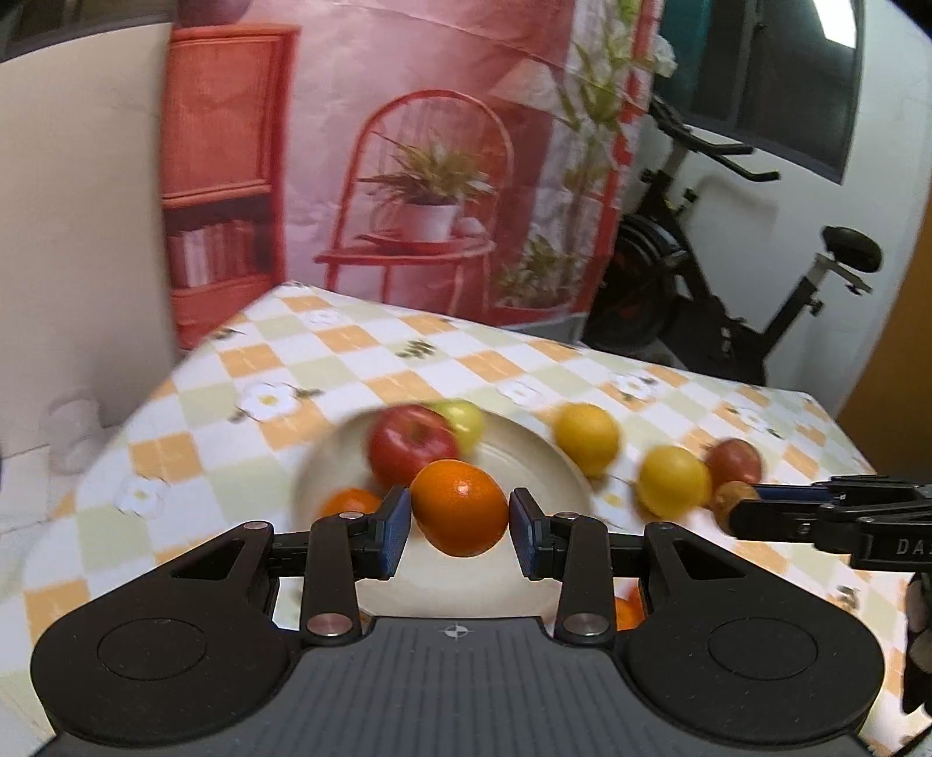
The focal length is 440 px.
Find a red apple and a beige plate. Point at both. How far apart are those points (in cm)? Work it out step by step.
Red apple: pixel (409, 437), depth: about 26.0 cm
Beige plate: pixel (431, 584), depth: about 23.8 cm
Gap in the image plane: about 8.7 cm
Depth gap = 26.0 - 23.8 = 2.2 cm
Distance = sqrt(gap in the image plane^2 + depth gap^2) = sqrt(8.7^2 + 2.2^2) = 9.0 cm
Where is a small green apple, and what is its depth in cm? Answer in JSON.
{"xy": [467, 421], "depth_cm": 31.4}
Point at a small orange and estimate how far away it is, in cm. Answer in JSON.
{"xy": [348, 500], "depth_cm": 24.0}
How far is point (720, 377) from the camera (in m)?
1.204
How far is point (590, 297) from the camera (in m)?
1.400
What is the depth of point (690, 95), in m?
1.347
